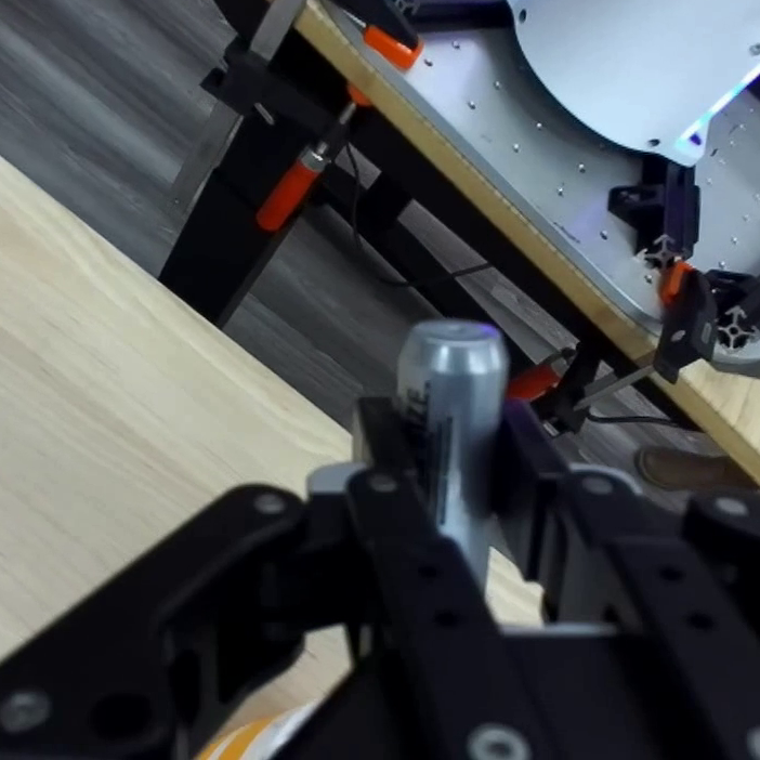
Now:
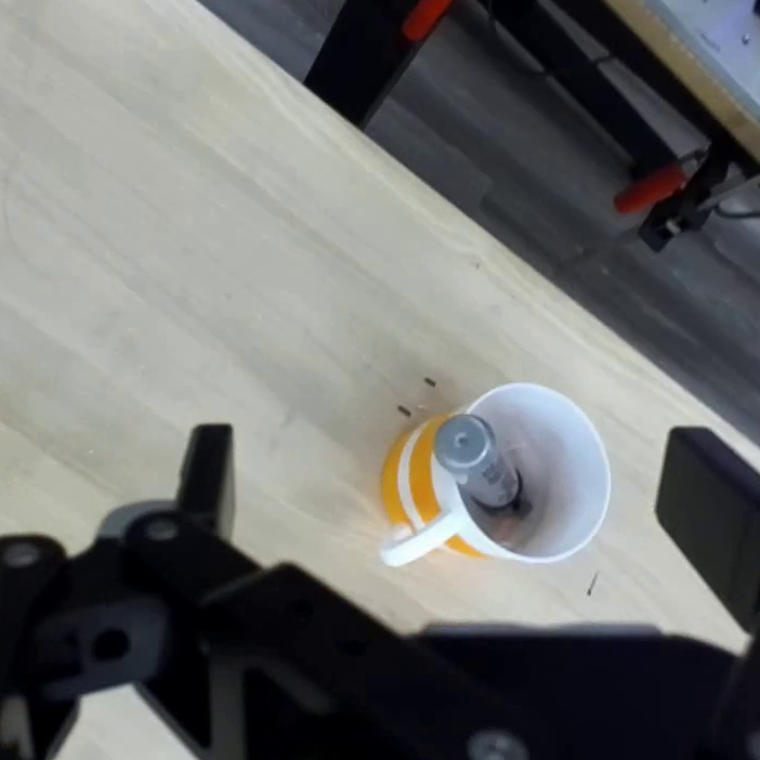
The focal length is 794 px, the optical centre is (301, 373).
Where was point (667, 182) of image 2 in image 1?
[540, 381]
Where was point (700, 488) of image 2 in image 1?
on the gripper
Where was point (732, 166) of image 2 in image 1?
[602, 365]
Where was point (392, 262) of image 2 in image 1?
[224, 464]
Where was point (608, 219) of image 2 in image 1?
hidden
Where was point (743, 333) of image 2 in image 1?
hidden
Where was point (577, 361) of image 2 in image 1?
hidden
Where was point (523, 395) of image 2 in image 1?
hidden
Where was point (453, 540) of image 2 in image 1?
out of view
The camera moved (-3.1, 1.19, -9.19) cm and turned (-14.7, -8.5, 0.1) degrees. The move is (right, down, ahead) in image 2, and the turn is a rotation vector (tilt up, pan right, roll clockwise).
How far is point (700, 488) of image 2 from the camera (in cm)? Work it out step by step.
In image 1: it moves with the camera, so can't triangulate
Depth by eye ≈ 14.5 cm
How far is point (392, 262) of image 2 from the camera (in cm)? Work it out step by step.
In image 1: (224, 464)
Lens distortion: small
With the camera's turn undone = (224, 464) rotated by (14.7, 8.5, -0.1) degrees = (343, 259)
Disparity in x = 343 - 392 = -49 px
Pixels from centre = 343 - 301 = 42 px
Depth = (focal length · move right - pixels from centre · move ahead) / disparity = (794 · (-3.1) - 42 · (-9.19)) / (-49) = (-2461.4 - (-385.98)) / (-49) = -2075.42 / (-49) = 42.4 cm
